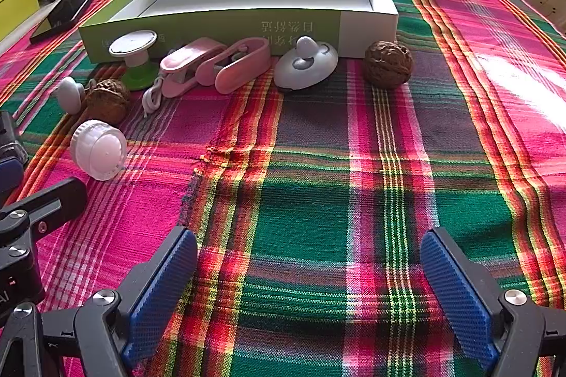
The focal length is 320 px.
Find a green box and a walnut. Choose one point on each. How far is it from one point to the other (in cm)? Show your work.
Green box: at (349, 15), depth ≈ 18.6 cm
Walnut: at (387, 62), depth ≈ 17.2 cm
Difference across the image ≈ 3.9 cm
Depth difference = 18.6 − 17.2 = 1.4 cm
Distance = √(difference across the image² + depth difference²) = √(3.9² + 1.4²) = 4.1 cm
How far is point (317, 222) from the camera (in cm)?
12.6
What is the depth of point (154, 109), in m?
0.169
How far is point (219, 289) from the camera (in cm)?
10.5
